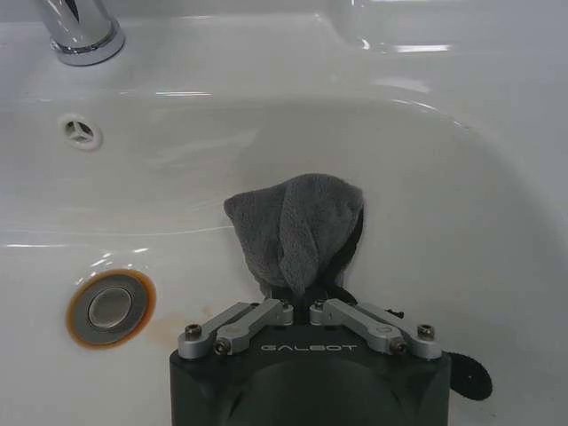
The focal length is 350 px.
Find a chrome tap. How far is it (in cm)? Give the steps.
Position in the image: (87, 35)
Opposite edges: (52, 37), (109, 14)
Size in the image = √((109 - 52)² + (37 - 14)²) = 61 px
Physical size ≈ 4.2 cm
Distance = focal length · physical size / size in the image = 350 · 4.2 / 61 = 24.1 cm
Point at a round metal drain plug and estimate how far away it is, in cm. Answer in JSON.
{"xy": [113, 303], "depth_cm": 27.4}
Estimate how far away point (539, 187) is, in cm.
17.0
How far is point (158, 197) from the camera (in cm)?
27.7
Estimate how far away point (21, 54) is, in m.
0.254
